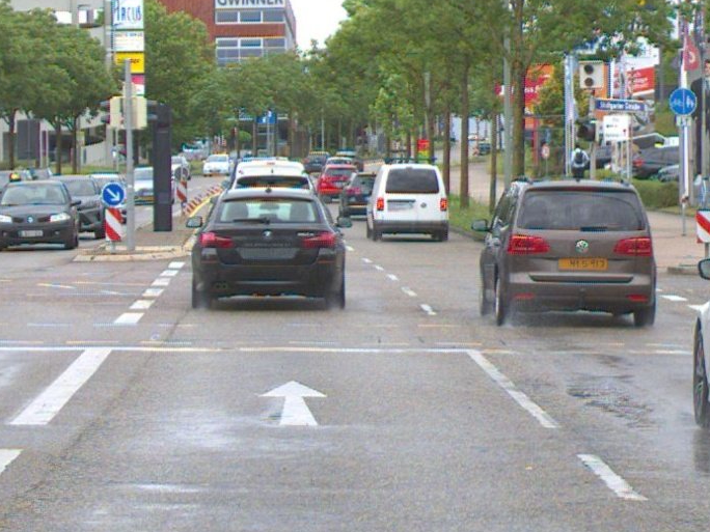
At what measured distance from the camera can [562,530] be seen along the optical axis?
52.5 feet

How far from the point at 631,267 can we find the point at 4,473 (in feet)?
64.0

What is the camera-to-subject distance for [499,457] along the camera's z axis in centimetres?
2021

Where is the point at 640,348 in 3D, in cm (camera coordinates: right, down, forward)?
(269, 77, 3350)

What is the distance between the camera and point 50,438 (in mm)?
21664

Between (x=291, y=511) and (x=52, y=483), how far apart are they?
2.07m

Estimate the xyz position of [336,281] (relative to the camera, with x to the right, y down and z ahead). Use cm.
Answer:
(-21, 18, 4151)

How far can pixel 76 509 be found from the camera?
665 inches

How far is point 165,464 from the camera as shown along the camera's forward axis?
19715 mm

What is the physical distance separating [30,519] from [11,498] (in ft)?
3.55

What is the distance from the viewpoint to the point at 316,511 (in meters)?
16.9

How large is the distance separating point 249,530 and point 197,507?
1255 millimetres

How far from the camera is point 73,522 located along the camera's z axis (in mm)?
16362

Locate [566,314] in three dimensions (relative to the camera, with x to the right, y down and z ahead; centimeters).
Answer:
(227, 52, 3827)

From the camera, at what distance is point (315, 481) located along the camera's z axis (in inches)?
725

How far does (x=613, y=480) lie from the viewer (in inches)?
740
